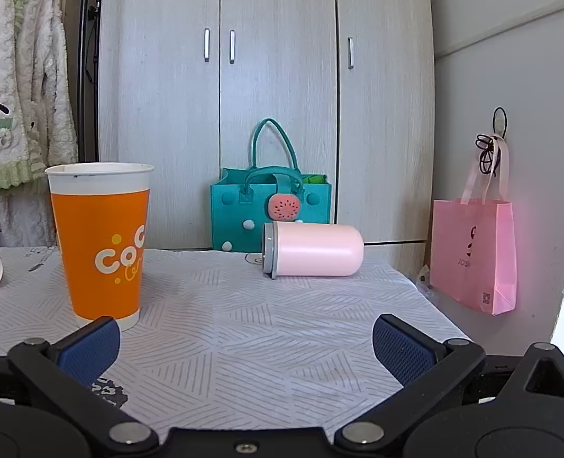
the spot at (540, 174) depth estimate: 75.1 cm
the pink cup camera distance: 43.7 cm
